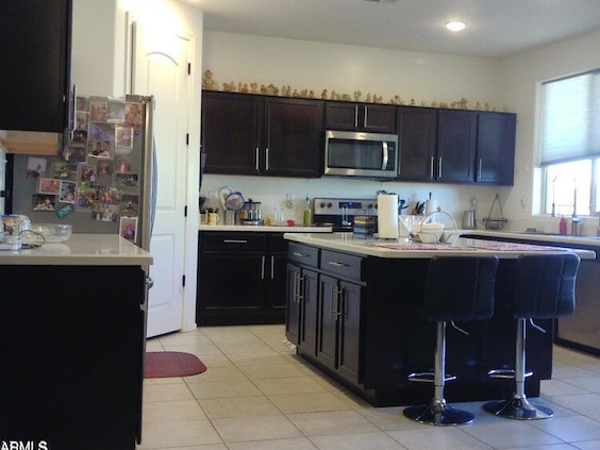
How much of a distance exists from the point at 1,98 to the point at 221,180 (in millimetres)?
3799

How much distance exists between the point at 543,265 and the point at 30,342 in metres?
2.37

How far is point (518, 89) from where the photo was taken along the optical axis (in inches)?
269

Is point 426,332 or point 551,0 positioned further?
point 551,0

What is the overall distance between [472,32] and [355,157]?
1540mm

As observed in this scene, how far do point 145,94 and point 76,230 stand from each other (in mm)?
1506

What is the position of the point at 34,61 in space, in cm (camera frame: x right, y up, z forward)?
(-100, 62, 251)

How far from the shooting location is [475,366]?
12.0 feet

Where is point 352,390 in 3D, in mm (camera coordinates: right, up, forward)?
(300, -944, 3818)

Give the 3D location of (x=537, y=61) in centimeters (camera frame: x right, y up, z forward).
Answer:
(234, 161, 654)

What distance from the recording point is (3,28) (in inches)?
97.4

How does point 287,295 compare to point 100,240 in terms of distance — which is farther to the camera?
point 287,295

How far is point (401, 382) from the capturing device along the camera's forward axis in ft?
11.5

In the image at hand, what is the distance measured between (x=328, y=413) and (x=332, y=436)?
344 millimetres

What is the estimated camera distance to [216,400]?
3618mm

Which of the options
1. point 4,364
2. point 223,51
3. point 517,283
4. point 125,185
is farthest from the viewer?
point 223,51

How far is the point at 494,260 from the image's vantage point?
3.27m

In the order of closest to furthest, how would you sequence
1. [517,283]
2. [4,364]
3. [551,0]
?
1. [4,364]
2. [517,283]
3. [551,0]

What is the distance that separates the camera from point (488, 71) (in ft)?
23.3

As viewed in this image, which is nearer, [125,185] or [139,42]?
[125,185]

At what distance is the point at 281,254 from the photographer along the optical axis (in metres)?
5.95

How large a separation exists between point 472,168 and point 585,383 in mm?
3023

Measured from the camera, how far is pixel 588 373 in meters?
4.37
